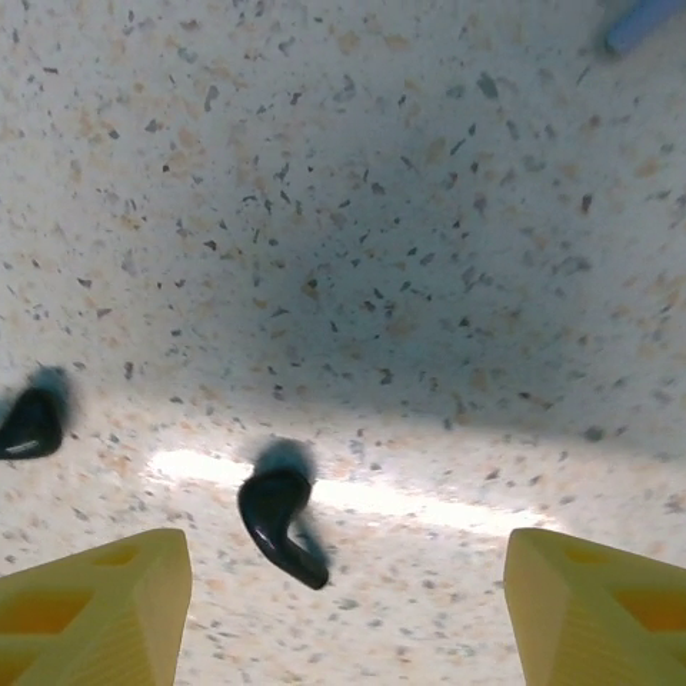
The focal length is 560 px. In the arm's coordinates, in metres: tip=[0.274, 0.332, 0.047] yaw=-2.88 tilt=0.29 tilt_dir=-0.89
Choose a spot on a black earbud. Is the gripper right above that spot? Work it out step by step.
Black earbud: pixel (273, 496)
Going straight down, the gripper lands at: (363, 470)
Error right in the picture ≈ -0.020 m
Error up in the picture ≈ -0.005 m
Picture right, in the arm's axes = (cos(yaw), sin(yaw)) = (cos(-2.88), sin(-2.88)) = (-0.966, -0.259)
Picture up, in the arm's axes = (-sin(yaw), cos(yaw)) = (0.259, -0.966)
Move = error right × picture right + error up × picture up = -0.020 × (-0.966, -0.259) + (-0.005) × (0.259, -0.966) = (0.018, 0.010) m
Target = tip + move = (0.274, 0.332) + (0.018, 0.010) = (0.292, 0.342) m
Distance to move = √(0.018² + 0.010²) = 0.021 m
Lined up (within 0.02 m)? 0.021 ≥ 0.02, so no
